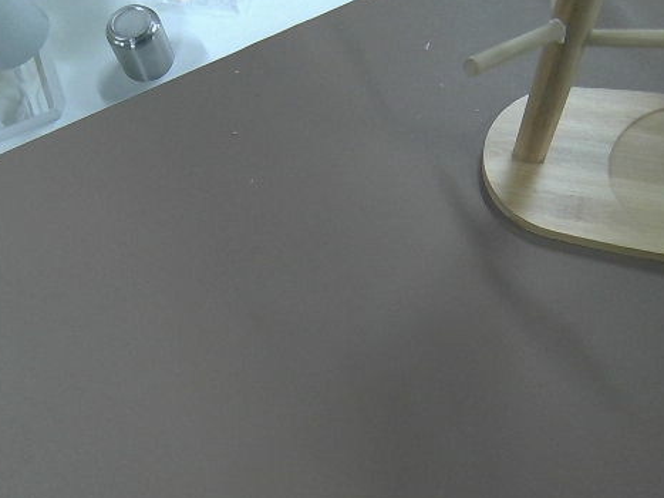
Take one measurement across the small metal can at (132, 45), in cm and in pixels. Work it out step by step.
Real span ≈ 5.7 cm
Endpoints: (115, 53), (163, 32)
Span in the image = √((163 - 115)² + (53 - 32)²) = 52 px
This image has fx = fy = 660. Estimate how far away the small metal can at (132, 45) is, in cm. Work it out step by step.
Depth = focal length × real span / span in the image = 660 × 5.7 / 52 = 72.3 cm
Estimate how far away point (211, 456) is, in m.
0.445
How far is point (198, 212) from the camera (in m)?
0.515
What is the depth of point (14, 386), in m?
0.478
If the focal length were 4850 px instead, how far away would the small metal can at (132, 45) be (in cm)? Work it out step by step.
Depth = focal length × real span / span in the image = 4850 × 5.7 / 52 = 531.6 cm
